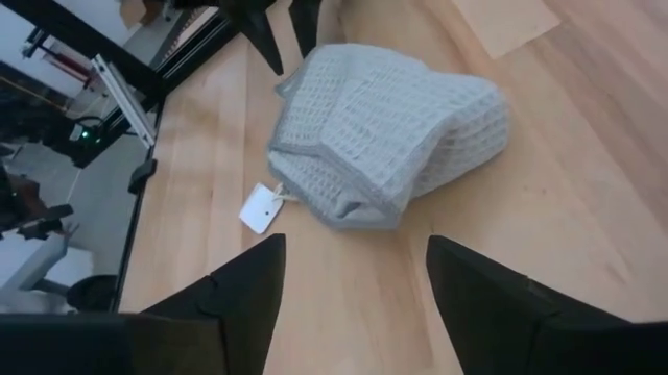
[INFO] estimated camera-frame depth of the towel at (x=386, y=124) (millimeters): 177
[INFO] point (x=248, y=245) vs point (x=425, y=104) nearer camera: point (x=425, y=104)
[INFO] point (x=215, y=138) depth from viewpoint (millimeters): 402
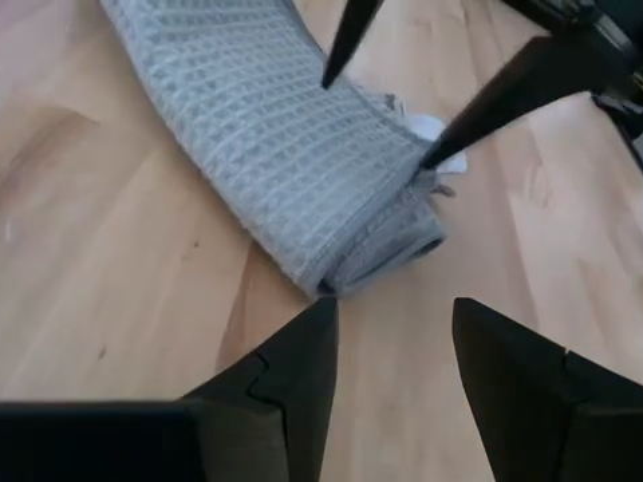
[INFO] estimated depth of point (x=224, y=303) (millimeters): 143
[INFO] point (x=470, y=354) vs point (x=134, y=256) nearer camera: point (x=470, y=354)
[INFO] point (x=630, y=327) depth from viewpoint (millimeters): 229
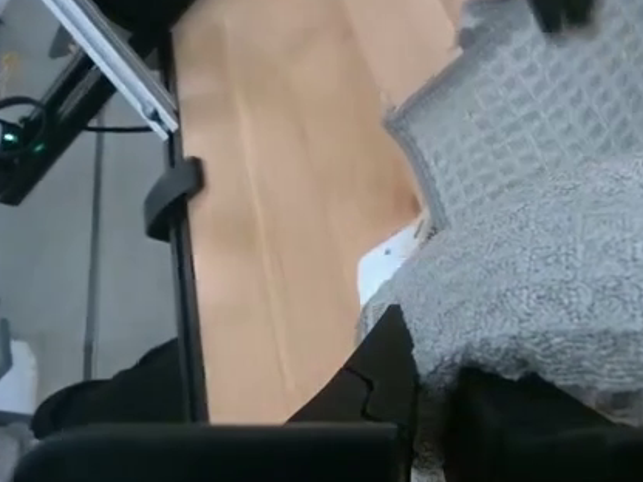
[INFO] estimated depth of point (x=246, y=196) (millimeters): 292
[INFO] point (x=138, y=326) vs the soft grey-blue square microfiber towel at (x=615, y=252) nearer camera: soft grey-blue square microfiber towel at (x=615, y=252)
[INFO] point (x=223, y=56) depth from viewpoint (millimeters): 353
